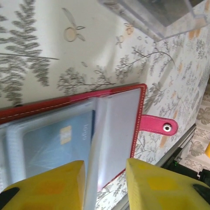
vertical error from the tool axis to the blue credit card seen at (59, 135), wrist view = up: 14 mm
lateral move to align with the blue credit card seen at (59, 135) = left: 26 mm
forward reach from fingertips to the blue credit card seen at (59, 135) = 10 mm
